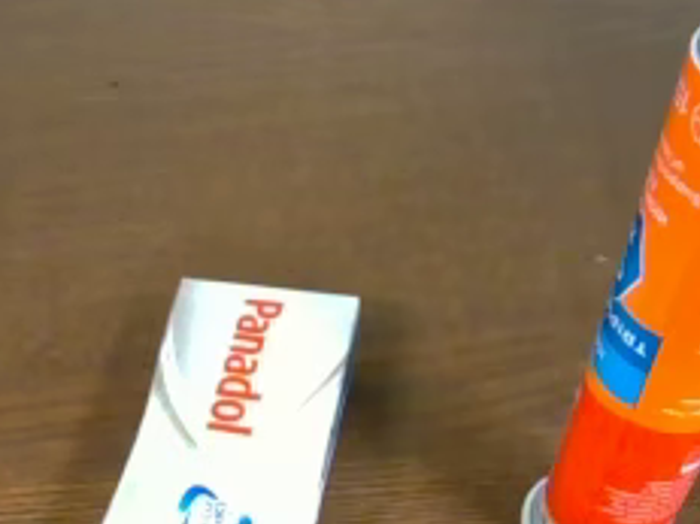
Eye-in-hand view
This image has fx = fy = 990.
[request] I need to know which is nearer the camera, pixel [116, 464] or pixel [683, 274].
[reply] pixel [683, 274]
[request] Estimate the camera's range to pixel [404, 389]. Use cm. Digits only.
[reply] 28.5
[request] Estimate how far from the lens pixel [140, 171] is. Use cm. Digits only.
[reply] 35.5
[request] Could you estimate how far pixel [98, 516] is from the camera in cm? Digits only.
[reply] 25.0
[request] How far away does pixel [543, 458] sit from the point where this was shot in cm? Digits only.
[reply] 26.9
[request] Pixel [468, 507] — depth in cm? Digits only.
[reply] 25.7
